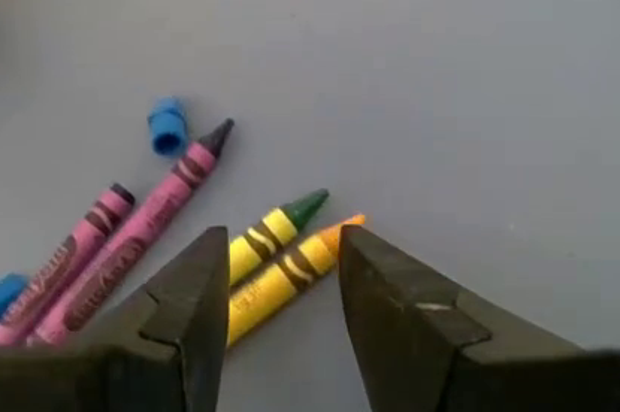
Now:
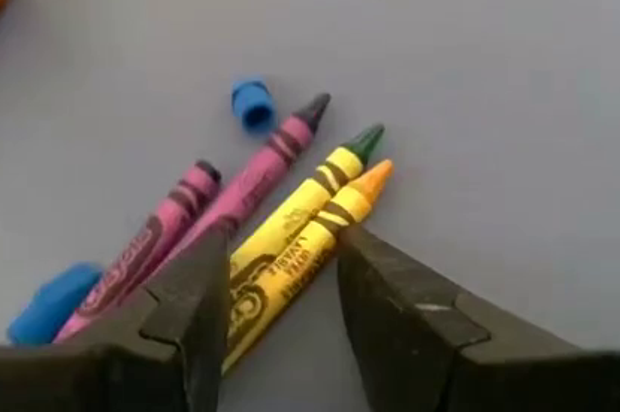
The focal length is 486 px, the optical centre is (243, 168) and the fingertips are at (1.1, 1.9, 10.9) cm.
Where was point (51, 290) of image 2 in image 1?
out of view
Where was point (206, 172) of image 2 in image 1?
[120, 195]
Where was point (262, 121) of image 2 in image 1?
[170, 149]
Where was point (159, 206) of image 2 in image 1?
[76, 226]
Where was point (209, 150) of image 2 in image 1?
[126, 171]
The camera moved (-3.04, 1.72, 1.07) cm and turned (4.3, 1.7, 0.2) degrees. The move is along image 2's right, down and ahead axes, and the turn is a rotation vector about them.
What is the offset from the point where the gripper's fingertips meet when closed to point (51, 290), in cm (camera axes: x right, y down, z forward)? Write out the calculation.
Same point in image 1: out of view, so can't triangulate
Depth ~ 11.9 cm
Right of the camera = (x - centre x) * depth / focal length = (51 - 243) * 11.9 / 486 = -4.7 cm
Down from the camera = (y - centre y) * depth / focal length = (290 - 168) * 11.9 / 486 = 3.0 cm
Offset = (right, down, depth) - fingertips = (-4.7, 3.0, 11.9) - (1.1, 1.9, 10.9) = (-5.8, 1.1, 1.0) cm
Between the fingers? no
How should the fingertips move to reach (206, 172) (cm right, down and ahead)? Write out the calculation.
Same point in image 1: (120, 195)
Lens distortion: small
With the camera's turn undone = (120, 195) rotated by (-4.3, -1.7, -0.2) degrees = (104, 233)
Disparity in x = 104 - 206 = -102 px
Pixels from centre = 104 - 243 = -139 px
Depth = (focal length * move right - pixels from centre * move ahead) / disparity = (486 * (-3.04) - (-139) * 1.07) / (-102) = (-1477.44 - (-148.73)) / (-102) = -1328.71 / (-102) = 13.0 cm
Right of the camera = (x - centre x) * depth / focal length = (206 - 243) * 13.0 / 486 = -1.0 cm
Down from the camera = (y - centre y) * depth / focal length = (172 - 168) * 13.0 / 486 = 0.1 cm
Offset = (right, down, depth) - fingertips = (-1.0, 0.1, 13.0) - (1.1, 1.9, 10.9) = (-2.1, -1.8, 2.1) cm
Between the fingers? no
